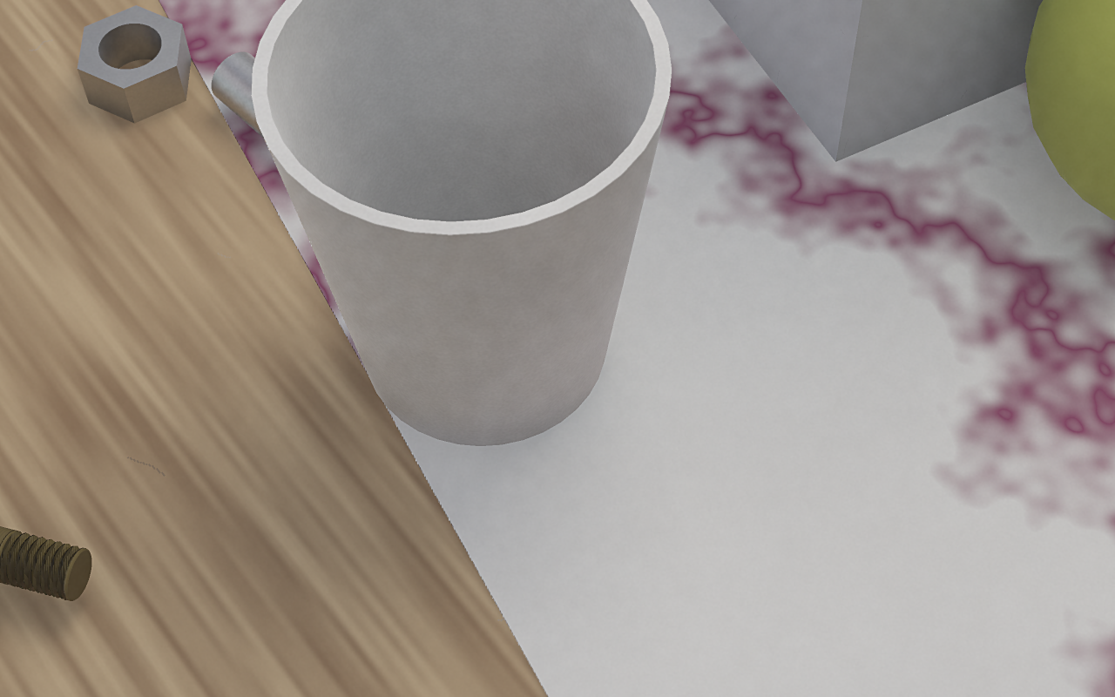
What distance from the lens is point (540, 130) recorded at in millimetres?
416

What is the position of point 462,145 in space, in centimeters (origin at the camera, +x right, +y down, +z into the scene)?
(-2.2, -4.7, 42.4)

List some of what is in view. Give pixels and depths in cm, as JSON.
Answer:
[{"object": "cup", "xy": [465, 152], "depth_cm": 42.5}, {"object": "bolt", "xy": [43, 565], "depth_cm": 38.8}]

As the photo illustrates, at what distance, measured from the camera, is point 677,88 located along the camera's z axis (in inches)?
18.97

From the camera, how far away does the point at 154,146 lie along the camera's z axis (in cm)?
47.5

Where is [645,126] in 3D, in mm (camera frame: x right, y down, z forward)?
(17, -42, 350)

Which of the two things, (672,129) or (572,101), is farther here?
(672,129)

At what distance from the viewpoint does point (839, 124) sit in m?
0.46

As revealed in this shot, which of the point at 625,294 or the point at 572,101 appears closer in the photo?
the point at 572,101

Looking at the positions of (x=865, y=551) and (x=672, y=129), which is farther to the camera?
(x=672, y=129)

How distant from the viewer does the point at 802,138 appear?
1.547ft

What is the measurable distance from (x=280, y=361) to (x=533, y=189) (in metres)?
0.07

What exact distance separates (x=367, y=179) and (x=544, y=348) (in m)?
0.06

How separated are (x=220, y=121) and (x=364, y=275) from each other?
0.448 ft

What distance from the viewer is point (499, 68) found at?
407mm

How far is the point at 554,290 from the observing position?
0.36m

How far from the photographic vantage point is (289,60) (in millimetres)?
372

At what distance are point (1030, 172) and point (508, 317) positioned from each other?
0.544ft
